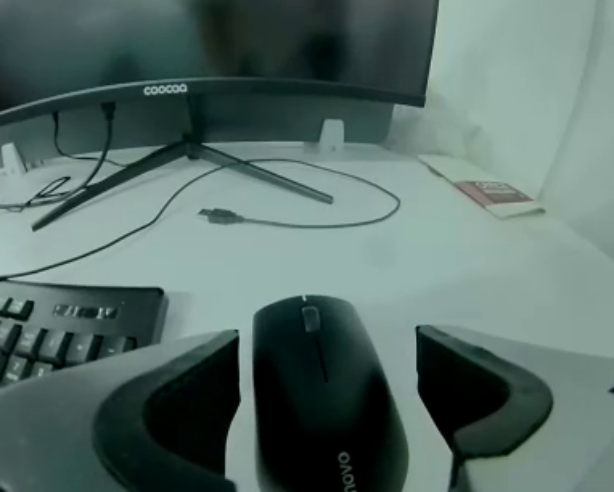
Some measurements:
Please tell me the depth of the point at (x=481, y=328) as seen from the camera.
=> 14.3 centimetres
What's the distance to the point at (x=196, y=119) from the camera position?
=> 28.4 centimetres
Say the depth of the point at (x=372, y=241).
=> 21.0 centimetres
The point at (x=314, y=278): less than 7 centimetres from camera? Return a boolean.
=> false
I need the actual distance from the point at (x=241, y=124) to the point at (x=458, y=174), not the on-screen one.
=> 35.5 centimetres
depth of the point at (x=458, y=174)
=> 34.1 centimetres
